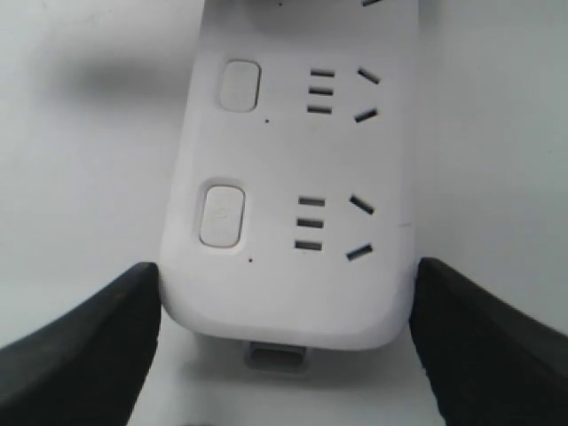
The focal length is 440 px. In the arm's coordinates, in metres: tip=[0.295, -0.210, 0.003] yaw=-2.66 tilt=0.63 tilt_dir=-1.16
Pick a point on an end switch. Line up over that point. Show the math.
End switch: at (222, 215)
Spot straight below the gripper: (288, 309)
Gap right in the image ≈ -0.018 m
Gap up in the image ≈ 0.022 m
Image right, in the arm's axes = (cos(yaw), sin(yaw)) = (cos(-2.66), sin(-2.66)) = (-0.886, -0.463)
Image up, in the arm's axes = (-sin(yaw), cos(yaw)) = (0.463, -0.886)
Move = gap right × image right + gap up × image up = -0.018 × (-0.886, -0.463) + 0.022 × (0.463, -0.886) = (0.026, -0.011) m
New position = tip + move = (0.295, -0.210) + (0.026, -0.011) = (0.321, -0.221) m
Distance to move = √(0.026² + (-0.011)²) = 0.028 m
Lined up to begin with (within 0.02 m)? 0.028 ≥ 0.02, so no
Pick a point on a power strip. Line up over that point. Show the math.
Power strip: at (293, 177)
Spot straight below the gripper: (288, 309)
Gap right in the image ≈ 0.000 m
Gap up in the image ≈ 0.032 m
Image right, in the arm's axes = (cos(yaw), sin(yaw)) = (cos(-2.66), sin(-2.66)) = (-0.886, -0.463)
Image up, in the arm's axes = (-sin(yaw), cos(yaw)) = (0.463, -0.886)
Move = gap right × image right + gap up × image up = 0.000 × (-0.886, -0.463) + 0.032 × (0.463, -0.886) = (0.015, -0.028) m
New position = tip + move = (0.295, -0.210) + (0.015, -0.028) = (0.310, -0.238) m
Distance to move = √(0.015² + (-0.028)²) = 0.032 m
Lined up to begin with (within 0.02 m)? 0.032 ≥ 0.02, so no
